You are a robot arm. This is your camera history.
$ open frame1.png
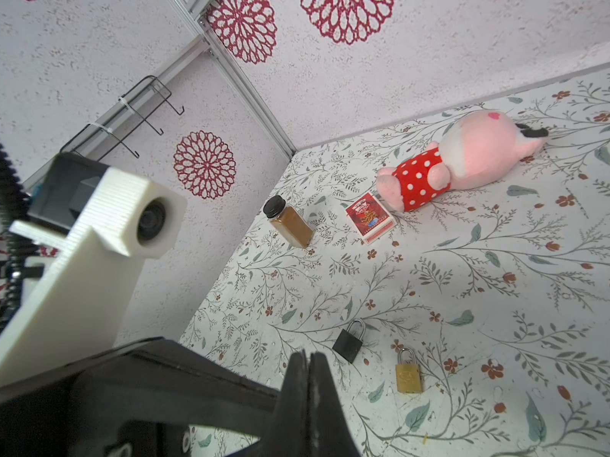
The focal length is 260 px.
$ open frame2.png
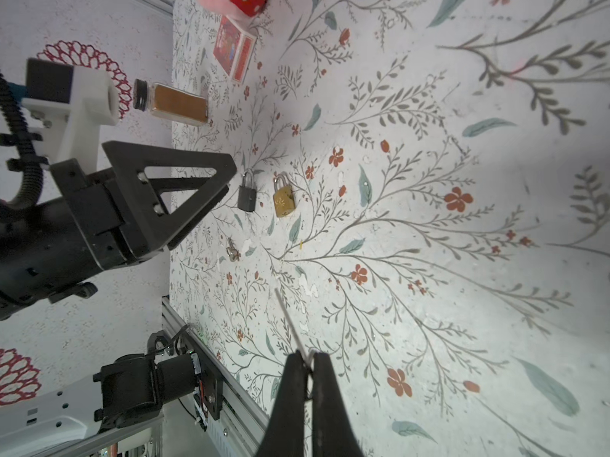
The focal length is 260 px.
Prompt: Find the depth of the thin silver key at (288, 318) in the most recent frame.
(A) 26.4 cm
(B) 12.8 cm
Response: A

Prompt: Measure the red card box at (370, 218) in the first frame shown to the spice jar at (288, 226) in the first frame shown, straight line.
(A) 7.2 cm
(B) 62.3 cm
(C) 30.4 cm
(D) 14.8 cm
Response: D

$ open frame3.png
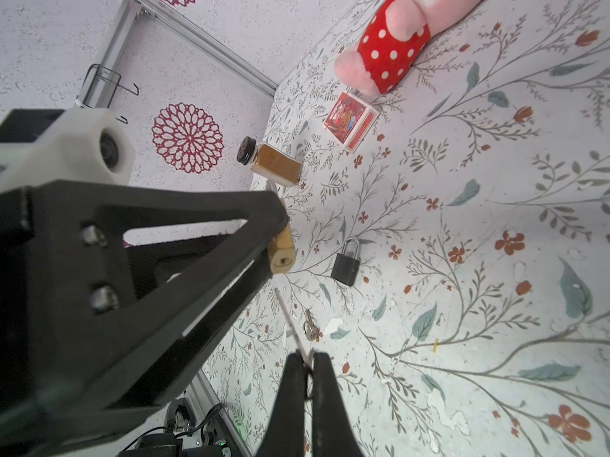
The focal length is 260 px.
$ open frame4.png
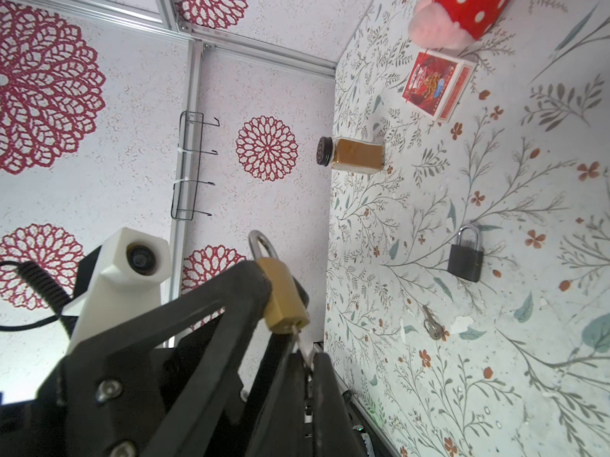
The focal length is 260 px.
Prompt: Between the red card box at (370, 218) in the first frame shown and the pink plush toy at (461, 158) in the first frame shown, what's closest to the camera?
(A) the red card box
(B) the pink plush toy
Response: B

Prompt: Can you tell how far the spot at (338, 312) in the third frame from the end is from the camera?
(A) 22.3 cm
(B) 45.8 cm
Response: A

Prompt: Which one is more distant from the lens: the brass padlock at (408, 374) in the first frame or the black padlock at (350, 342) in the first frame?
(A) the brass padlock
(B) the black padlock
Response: B

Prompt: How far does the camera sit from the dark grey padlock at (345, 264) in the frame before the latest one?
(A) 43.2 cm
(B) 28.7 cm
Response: B

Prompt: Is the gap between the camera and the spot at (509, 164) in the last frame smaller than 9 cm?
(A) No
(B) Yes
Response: A

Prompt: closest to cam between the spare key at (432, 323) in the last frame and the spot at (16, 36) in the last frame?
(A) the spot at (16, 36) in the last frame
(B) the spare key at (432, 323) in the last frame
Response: B

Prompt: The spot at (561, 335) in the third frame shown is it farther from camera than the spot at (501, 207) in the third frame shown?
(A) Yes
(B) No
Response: B

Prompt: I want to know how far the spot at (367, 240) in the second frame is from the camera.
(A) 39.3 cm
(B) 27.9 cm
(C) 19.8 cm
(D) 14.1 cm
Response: C

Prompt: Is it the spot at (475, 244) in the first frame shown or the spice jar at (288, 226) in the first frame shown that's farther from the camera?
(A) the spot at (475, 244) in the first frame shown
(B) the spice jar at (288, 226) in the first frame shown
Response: B

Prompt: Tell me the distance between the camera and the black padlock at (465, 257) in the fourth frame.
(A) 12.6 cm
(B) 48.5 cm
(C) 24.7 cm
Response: C

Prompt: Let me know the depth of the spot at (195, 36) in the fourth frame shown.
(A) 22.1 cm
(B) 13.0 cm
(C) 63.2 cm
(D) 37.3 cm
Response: C

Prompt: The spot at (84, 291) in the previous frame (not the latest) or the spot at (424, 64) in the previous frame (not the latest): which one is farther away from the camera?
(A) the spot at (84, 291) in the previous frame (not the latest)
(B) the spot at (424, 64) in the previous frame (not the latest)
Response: B

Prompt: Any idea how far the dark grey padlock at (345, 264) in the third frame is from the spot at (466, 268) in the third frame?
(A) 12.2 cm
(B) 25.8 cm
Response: A

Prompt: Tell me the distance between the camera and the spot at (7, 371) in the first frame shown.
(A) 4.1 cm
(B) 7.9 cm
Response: B

